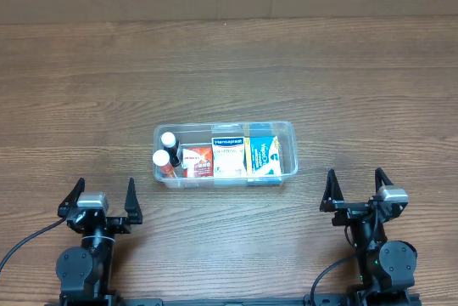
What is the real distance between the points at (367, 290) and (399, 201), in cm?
17.3
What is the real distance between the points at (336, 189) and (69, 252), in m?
0.467
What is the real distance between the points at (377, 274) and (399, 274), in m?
0.043
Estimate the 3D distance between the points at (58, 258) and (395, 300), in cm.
54.5
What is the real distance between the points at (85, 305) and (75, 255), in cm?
10.1
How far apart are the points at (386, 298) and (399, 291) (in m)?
0.044
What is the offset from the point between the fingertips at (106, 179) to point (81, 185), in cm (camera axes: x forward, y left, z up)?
-0.2, 4.8, -1.2
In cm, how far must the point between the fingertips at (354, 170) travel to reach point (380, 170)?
4.9
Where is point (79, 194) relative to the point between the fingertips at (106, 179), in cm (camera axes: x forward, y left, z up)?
-0.4, 5.2, -2.8
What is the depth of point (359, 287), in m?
0.705
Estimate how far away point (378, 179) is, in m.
0.753
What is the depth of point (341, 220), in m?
0.697
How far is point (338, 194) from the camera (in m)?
0.696
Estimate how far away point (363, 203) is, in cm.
68.8
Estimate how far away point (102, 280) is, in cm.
65.7
